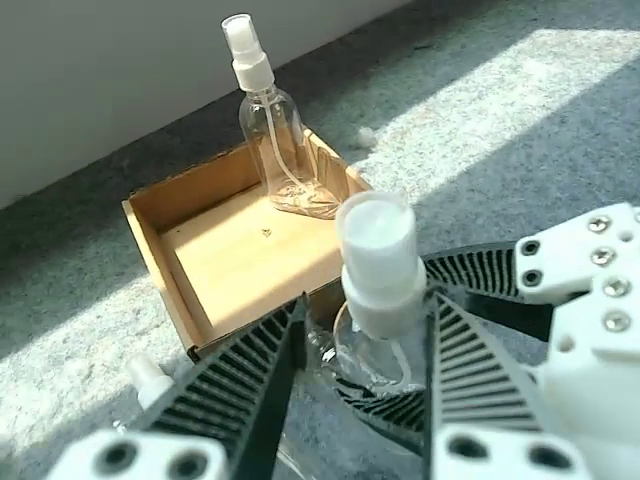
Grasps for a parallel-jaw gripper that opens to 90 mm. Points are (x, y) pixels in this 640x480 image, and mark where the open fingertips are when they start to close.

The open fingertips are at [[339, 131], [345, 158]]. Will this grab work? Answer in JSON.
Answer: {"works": false, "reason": "misses"}

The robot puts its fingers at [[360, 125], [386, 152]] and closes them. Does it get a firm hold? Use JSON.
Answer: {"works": true}

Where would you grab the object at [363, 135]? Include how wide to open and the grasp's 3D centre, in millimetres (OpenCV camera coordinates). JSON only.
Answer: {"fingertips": [[341, 147], [391, 133]], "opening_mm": 47, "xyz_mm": [43, -89, 403]}

